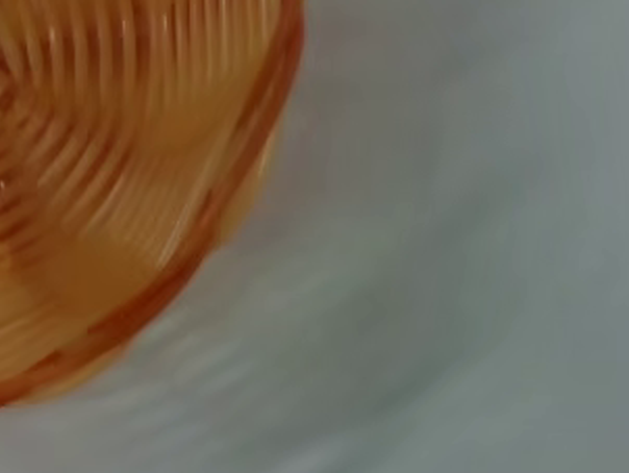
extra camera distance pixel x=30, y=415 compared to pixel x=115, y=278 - 28 millimeters
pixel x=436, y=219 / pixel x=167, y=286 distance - 66 millimeters
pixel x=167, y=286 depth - 166 millimeters
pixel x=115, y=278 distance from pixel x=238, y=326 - 38 millimeters
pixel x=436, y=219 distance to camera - 218 millimeters
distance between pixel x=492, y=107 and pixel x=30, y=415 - 95 millimeters
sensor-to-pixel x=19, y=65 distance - 203 millimeters
